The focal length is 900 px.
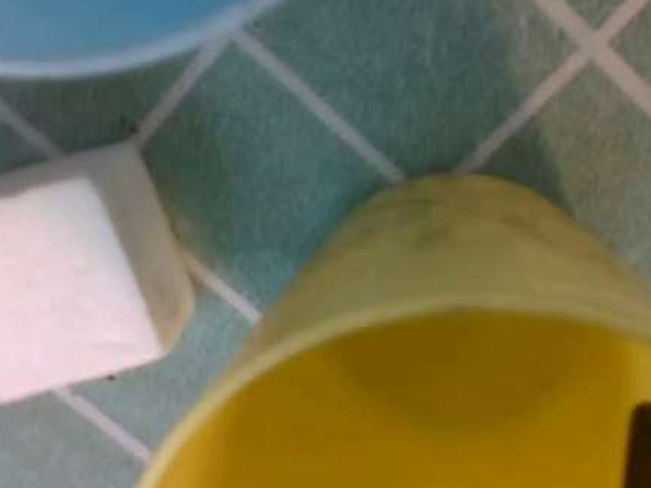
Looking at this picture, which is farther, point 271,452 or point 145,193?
point 145,193

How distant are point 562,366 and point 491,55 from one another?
0.065 metres

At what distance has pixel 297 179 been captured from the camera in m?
0.196

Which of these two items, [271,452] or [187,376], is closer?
[271,452]

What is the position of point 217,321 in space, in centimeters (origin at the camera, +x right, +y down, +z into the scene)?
(-2.5, 1.8, 20.8)

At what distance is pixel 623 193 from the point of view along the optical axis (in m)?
0.194

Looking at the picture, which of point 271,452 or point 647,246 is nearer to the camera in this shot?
point 271,452

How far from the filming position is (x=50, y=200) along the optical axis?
16.2cm

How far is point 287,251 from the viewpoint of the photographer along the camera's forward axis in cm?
20.0

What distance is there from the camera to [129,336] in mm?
169

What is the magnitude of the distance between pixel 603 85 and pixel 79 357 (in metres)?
0.118

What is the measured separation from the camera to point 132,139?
19.0cm

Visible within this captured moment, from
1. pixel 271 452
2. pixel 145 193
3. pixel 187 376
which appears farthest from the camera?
pixel 187 376

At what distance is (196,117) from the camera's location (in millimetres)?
191

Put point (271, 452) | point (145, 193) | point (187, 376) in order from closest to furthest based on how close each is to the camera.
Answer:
1. point (271, 452)
2. point (145, 193)
3. point (187, 376)

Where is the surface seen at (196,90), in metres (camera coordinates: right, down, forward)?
(-0.027, -0.032, 0.189)

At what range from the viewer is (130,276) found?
166 mm

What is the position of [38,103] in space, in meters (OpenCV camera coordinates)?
(-0.060, -0.030, 0.192)

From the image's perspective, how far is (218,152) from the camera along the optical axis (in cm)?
19.4

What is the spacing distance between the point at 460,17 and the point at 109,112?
7.6cm

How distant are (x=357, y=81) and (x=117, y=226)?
58 mm

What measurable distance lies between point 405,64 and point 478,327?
5.7 cm

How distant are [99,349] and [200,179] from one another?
4.5cm
